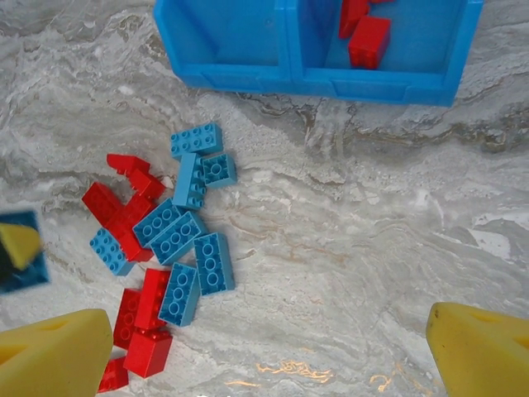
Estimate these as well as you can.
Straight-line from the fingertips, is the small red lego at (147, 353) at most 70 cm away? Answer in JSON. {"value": true}
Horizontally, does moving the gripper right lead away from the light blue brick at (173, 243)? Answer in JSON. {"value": true}
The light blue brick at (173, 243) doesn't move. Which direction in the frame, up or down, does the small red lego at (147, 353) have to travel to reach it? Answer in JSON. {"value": "up"}
